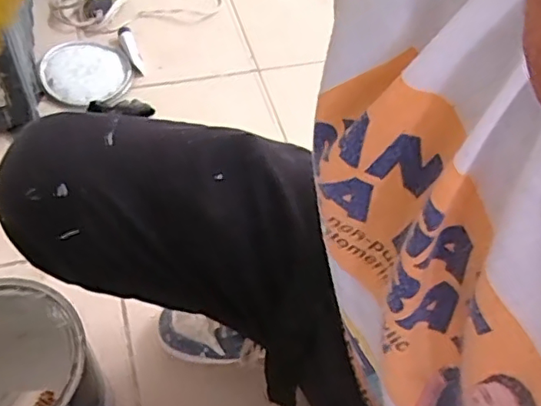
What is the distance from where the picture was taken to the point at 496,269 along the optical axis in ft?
0.681

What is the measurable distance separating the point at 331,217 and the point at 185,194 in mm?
173

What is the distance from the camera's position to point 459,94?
0.215 metres

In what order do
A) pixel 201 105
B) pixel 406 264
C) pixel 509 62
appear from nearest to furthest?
pixel 509 62 < pixel 406 264 < pixel 201 105

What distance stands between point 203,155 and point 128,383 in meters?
0.396

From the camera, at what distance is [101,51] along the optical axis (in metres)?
1.057

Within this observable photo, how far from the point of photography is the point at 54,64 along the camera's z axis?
1016 mm

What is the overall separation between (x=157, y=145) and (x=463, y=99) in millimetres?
275

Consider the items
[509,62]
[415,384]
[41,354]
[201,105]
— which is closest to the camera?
[509,62]

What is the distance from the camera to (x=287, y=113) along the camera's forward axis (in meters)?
1.111

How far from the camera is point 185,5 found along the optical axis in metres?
1.165

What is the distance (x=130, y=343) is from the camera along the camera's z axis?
0.721 meters

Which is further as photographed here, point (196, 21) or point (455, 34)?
point (196, 21)

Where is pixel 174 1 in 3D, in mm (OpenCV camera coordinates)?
(-195, -410, 1165)

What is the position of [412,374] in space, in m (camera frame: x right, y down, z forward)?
(0.070, 0.085, 0.283)

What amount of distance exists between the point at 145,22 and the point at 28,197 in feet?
2.581

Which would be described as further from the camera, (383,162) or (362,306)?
(362,306)

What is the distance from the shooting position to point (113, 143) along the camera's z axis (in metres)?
0.437

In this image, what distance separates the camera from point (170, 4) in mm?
1161

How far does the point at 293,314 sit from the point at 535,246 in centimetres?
28.3

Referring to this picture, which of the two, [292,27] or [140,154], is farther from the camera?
[292,27]

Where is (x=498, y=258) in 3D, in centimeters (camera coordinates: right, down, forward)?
(8.1, 2.0, 20.6)

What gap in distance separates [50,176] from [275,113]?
725 mm
